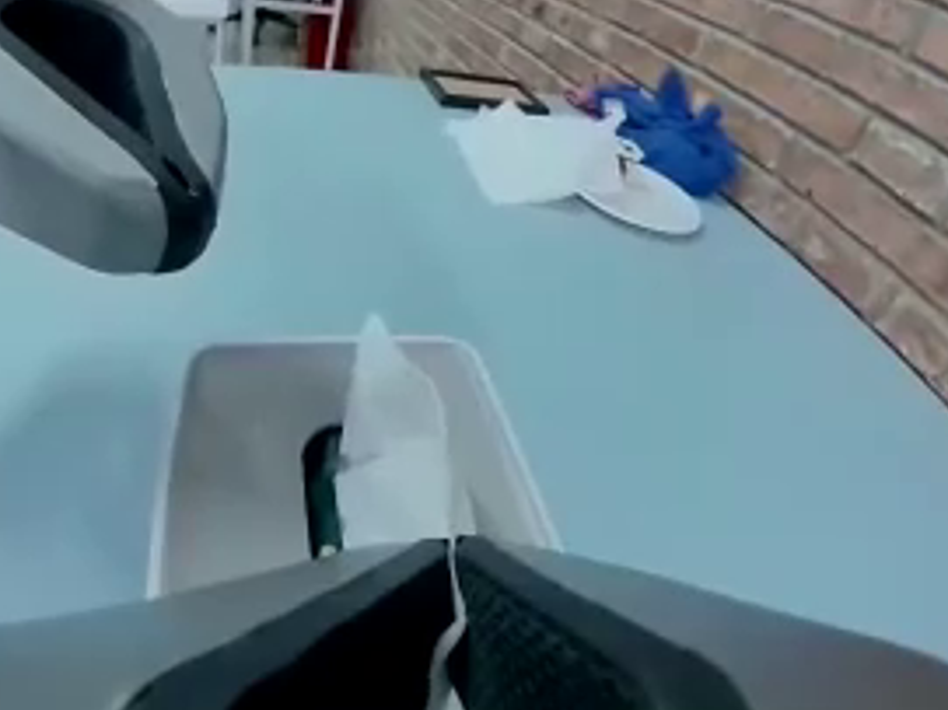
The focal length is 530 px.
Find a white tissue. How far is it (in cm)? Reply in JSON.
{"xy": [529, 159], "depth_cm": 51.3}
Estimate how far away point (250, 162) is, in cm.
43.3
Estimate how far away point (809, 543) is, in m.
0.248
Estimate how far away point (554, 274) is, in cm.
39.6
